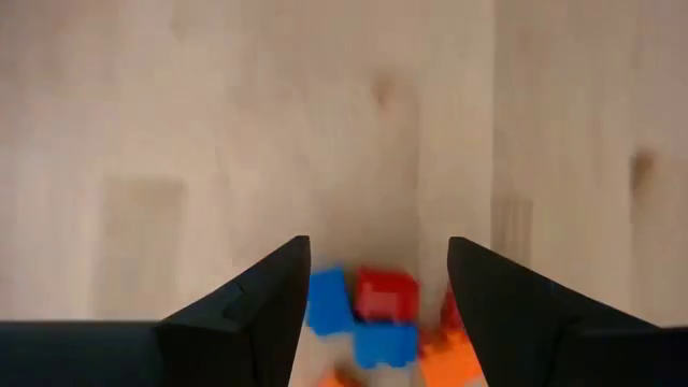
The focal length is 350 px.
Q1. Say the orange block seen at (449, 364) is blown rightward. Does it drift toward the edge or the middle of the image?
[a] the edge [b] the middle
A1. a

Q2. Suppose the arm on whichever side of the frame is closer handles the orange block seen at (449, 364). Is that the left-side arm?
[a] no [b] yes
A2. a

